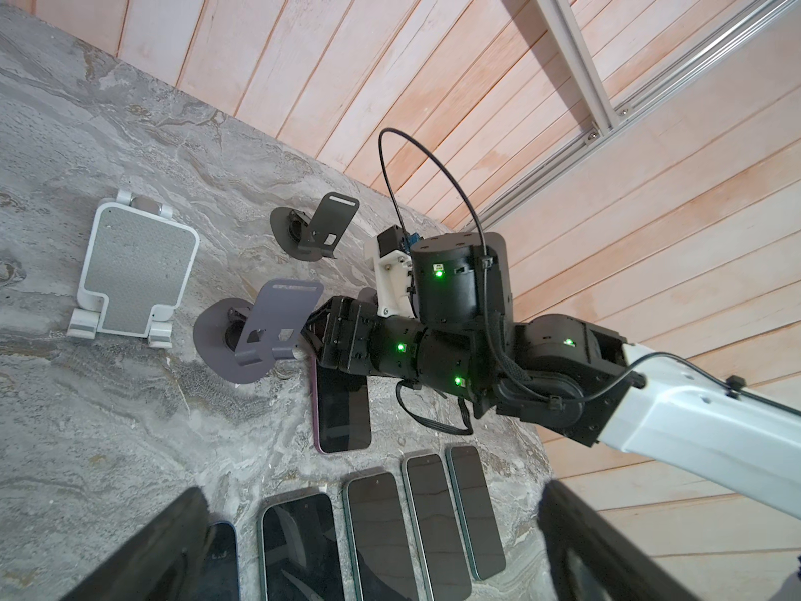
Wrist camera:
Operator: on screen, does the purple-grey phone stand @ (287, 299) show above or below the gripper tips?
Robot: Above.
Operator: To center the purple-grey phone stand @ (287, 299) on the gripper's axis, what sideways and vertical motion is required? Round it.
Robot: Left by 7 cm and down by 3 cm.
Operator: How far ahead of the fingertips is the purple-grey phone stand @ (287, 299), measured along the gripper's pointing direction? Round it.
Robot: 19 cm.
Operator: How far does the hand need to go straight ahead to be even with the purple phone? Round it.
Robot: 25 cm.
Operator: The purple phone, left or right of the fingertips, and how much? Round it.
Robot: Left by 3 cm.
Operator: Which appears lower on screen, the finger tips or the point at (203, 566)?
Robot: The point at (203, 566).
